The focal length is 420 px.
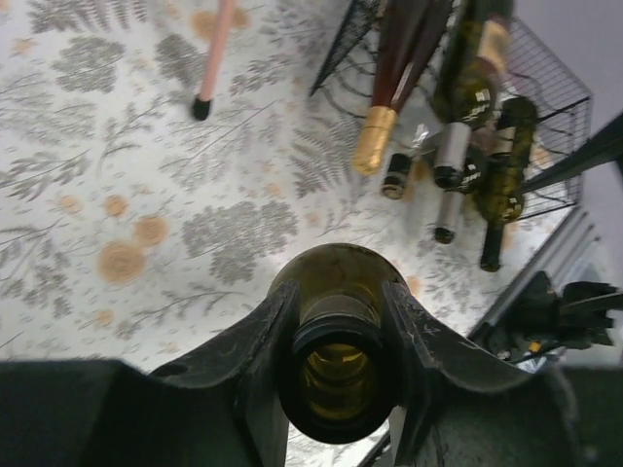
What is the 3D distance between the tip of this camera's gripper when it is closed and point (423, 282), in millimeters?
454

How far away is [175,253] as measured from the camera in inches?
17.22

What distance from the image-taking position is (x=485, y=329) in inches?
24.06

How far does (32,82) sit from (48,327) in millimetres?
225

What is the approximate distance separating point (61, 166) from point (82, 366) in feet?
1.423

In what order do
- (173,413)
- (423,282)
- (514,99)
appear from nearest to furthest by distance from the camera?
1. (173,413)
2. (423,282)
3. (514,99)

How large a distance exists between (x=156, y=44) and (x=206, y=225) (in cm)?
20.5

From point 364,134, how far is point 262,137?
0.506 ft

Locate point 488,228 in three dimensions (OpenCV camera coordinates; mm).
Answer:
(257, -8, 587)

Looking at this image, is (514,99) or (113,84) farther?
(514,99)

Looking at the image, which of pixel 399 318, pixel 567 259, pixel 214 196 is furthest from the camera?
pixel 567 259

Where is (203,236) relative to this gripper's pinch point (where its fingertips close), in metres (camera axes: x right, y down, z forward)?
(-0.124, -0.017, 0.304)

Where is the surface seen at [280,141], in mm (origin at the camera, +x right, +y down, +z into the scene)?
(-36, -112, 515)

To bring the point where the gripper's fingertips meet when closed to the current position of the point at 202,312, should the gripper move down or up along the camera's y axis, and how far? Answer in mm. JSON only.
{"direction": "down", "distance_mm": 61}

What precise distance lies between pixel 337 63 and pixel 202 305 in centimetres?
35.1

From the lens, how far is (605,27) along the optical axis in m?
0.631

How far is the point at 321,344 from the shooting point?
0.111 metres

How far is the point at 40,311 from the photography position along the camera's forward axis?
379mm

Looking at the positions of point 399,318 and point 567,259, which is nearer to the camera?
point 399,318

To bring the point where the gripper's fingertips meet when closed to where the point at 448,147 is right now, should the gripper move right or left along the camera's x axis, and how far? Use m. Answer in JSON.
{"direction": "right", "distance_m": 0.132}

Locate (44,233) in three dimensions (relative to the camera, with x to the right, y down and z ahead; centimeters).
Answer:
(-23.5, 0.0, 39.1)

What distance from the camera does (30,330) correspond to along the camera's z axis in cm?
37.3

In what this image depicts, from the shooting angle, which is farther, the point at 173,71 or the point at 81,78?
the point at 173,71

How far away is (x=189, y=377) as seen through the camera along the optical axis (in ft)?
0.226

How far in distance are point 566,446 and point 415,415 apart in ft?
0.195

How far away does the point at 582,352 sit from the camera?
0.684 m

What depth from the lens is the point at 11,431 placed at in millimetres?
32
